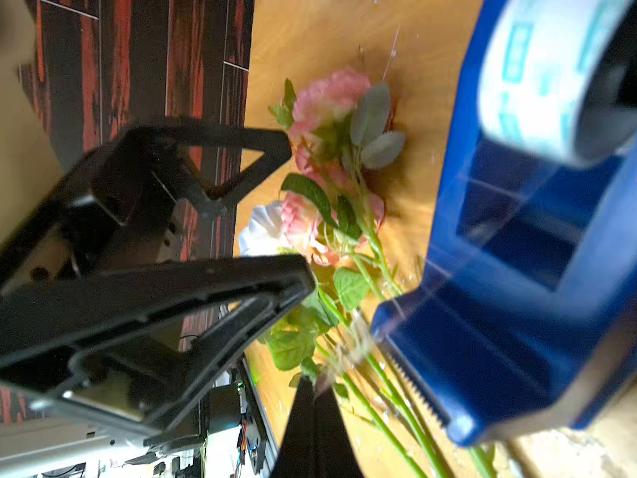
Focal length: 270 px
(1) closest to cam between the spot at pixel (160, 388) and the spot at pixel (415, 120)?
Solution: the spot at pixel (160, 388)
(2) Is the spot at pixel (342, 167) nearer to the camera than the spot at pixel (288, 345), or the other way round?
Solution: the spot at pixel (342, 167)
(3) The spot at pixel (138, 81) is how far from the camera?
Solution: 538 mm
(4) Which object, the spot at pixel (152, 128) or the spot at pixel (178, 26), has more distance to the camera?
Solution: the spot at pixel (178, 26)
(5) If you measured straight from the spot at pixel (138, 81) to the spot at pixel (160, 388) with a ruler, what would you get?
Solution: 652 mm
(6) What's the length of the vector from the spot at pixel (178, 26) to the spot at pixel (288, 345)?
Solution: 642 mm
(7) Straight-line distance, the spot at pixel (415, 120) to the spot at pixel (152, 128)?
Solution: 149 mm
